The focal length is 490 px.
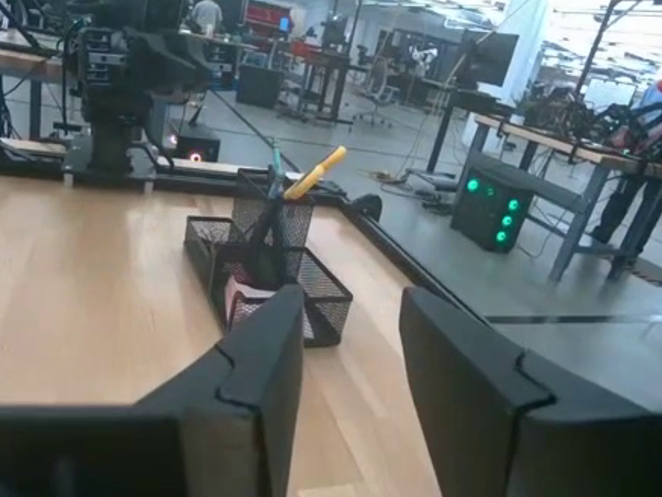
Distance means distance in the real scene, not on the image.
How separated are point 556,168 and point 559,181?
24.0 cm

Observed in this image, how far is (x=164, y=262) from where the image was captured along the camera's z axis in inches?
20.10

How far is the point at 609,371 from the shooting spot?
2364mm

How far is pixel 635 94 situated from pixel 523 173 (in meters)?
0.895

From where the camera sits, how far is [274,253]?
0.510m

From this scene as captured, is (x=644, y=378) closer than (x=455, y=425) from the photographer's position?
No

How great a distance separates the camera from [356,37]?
16.386ft

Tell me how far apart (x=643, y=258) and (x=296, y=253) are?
14.619 feet

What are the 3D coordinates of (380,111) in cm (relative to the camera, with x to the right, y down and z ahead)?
(51.2, -142.6, 511.8)

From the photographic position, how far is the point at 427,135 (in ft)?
16.512

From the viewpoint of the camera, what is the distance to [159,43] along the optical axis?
0.524m

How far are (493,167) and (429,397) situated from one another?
399.8 centimetres

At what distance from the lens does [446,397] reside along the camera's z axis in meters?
0.082

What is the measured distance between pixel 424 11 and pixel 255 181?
16.296 feet

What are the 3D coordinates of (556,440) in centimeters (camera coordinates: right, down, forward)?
(2.4, 2.0, 5.3)

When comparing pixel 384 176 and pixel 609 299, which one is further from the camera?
pixel 384 176

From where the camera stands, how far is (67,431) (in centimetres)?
3.4

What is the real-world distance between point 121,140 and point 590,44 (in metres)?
4.007

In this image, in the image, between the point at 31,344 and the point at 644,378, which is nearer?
the point at 31,344

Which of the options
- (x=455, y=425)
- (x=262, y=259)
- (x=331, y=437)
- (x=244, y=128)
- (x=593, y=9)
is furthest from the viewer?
(x=244, y=128)

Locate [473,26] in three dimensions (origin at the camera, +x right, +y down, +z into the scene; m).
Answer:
(1.363, -2.135, 4.748)

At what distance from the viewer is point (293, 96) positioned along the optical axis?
16.895ft

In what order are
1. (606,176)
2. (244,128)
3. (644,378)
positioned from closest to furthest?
(644,378)
(606,176)
(244,128)
